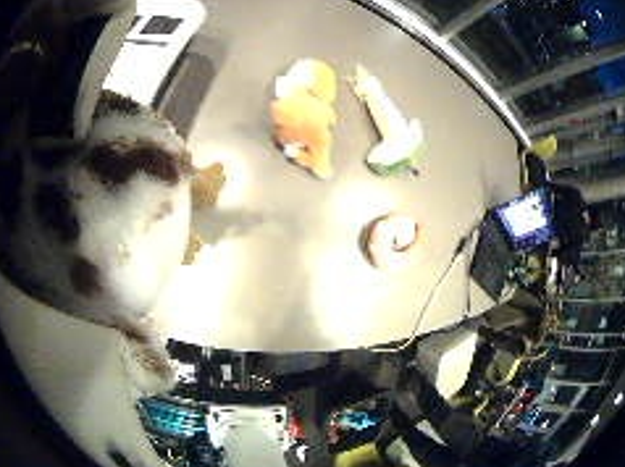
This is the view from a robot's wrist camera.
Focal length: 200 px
[request] what depth is the spot at pixel (413, 53) at
I need it in inches.
[reply] approx. 16.1in
[request] For this image, is the spot at pixel (371, 226) less than 30in away from the camera?
[reply] yes
[request] Estimate the true distance between the spot at pixel (468, 282) and the spot at pixel (266, 334). I need it in inches.
[reply] approx. 24.3in
[request] What's the depth to the spot at pixel (193, 305)? I need it in inches.
[reply] approx. 11.9in
[request] Of the spot at pixel (263, 360) and the spot at pixel (468, 282), is the latter farther from the camera?
[reply] no
[request] Tell me how far it is between the spot at pixel (371, 226) and the spot at pixel (219, 103). I need it in inches.
[reply] approx. 15.0in
[request] The spot at pixel (266, 334) is how far from the camera? I need it in inches.
[reply] approx. 13.5in
